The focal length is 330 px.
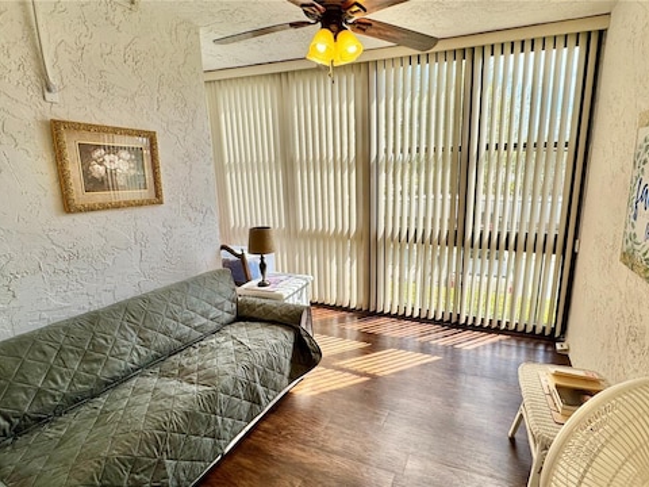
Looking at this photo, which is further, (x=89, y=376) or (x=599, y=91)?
(x=599, y=91)

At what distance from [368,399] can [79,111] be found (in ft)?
7.88

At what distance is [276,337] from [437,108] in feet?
7.54

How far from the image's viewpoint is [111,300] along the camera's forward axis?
7.15 feet

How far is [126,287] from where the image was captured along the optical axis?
88.5 inches

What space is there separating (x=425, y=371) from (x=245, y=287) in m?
1.64

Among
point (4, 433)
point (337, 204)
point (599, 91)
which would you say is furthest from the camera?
point (337, 204)

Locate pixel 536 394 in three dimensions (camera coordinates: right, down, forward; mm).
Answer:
(1024, 725, 1461)

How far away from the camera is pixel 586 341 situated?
2.09 meters

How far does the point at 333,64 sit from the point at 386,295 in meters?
2.36

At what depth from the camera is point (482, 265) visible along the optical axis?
114 inches

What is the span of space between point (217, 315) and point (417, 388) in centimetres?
149

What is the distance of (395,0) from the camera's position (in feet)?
4.51

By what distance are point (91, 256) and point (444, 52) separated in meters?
2.96

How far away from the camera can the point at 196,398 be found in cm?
168

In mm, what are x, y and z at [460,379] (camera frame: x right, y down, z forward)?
(1016, 1002, 2316)

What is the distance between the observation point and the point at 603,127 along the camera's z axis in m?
2.07

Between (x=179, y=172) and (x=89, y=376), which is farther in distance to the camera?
(x=179, y=172)

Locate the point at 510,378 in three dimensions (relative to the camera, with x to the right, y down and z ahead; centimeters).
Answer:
(139, 100, 228)

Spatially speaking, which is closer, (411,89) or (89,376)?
(89,376)

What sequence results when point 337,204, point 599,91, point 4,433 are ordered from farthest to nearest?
point 337,204 > point 599,91 > point 4,433

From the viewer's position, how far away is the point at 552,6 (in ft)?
6.63

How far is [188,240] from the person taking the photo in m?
2.63
